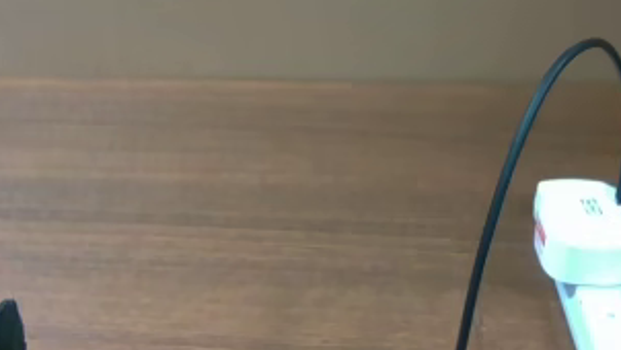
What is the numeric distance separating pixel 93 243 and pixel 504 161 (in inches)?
11.44

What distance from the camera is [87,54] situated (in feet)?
2.109

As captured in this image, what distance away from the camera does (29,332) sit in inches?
14.29

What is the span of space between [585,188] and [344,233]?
148mm

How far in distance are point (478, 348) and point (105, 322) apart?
194 millimetres

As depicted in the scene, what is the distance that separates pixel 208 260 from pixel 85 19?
0.327 meters

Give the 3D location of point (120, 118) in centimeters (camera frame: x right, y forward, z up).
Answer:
(-16.0, 57.2, 4.9)

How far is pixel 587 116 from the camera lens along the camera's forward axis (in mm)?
551

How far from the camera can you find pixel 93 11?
0.618m

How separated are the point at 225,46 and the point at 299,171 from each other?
19.5 centimetres

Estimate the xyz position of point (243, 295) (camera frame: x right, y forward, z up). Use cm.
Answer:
(-3.6, 38.1, -6.5)

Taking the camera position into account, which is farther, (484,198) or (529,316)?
(484,198)

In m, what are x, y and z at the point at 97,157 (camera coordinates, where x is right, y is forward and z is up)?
(-0.161, 0.518, 0.014)

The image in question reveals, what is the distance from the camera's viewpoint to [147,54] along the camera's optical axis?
2.093ft

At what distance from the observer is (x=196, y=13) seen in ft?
2.006

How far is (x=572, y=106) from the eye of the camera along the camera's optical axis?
1.862 feet

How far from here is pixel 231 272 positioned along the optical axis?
398mm

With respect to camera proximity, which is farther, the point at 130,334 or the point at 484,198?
the point at 484,198

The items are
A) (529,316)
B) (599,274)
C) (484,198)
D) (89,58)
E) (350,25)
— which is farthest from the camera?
(89,58)

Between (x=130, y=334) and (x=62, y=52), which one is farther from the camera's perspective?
(x=62, y=52)

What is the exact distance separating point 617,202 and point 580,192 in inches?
0.74

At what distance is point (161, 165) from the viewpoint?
0.503 m

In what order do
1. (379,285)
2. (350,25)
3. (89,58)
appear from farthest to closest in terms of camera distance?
(89,58) > (350,25) > (379,285)
